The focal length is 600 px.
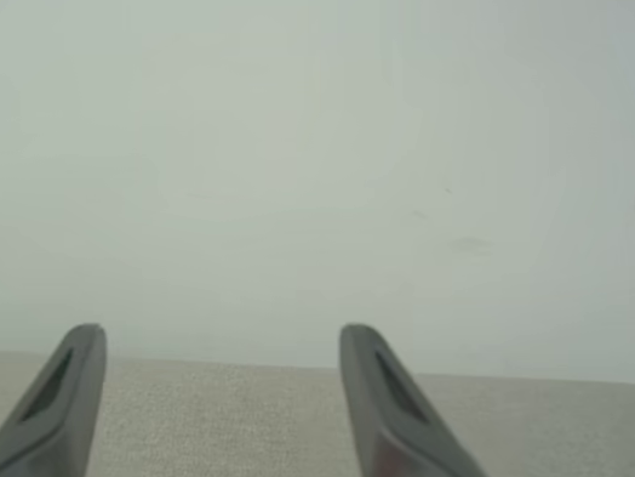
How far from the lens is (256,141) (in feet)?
1.987

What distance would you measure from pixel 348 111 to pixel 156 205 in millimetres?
217

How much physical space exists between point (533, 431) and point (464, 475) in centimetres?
37.1

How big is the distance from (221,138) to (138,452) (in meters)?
0.348

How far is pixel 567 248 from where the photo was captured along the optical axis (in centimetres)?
63.1

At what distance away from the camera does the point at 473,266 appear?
638 mm

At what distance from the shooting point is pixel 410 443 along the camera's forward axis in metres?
0.080

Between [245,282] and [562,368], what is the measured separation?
0.349 m

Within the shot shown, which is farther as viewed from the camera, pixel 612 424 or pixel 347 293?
pixel 347 293

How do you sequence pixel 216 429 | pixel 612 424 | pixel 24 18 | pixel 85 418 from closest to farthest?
pixel 85 418 → pixel 216 429 → pixel 612 424 → pixel 24 18

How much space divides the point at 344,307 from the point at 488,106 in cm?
23.8

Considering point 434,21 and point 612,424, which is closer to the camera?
point 612,424

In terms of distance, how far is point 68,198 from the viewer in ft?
2.031

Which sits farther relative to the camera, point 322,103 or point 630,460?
point 322,103

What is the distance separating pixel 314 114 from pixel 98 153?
227 mm

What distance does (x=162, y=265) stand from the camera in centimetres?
63.9

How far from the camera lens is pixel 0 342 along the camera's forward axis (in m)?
0.664

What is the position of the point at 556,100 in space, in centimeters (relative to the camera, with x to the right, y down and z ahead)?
(21.3, -12.4, 59.5)

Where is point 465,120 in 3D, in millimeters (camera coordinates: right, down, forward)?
(135, -109, 601)

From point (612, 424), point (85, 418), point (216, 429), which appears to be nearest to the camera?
point (85, 418)

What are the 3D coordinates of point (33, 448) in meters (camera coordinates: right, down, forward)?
(-0.038, 0.028, 0.071)

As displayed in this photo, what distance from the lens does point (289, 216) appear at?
24.64 inches

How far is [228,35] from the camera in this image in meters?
0.580
